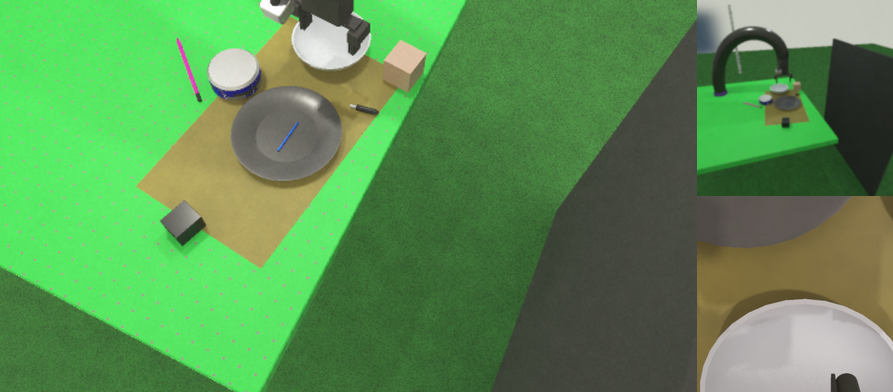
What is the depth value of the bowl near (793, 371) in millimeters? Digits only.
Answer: 194
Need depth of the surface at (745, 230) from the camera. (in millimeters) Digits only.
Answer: 163
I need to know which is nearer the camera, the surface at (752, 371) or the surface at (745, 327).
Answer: surface at (745, 327)
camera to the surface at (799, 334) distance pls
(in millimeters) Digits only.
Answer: 187
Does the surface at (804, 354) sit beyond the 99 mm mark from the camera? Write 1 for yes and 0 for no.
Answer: 1
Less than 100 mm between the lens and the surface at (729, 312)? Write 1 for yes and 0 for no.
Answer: 0
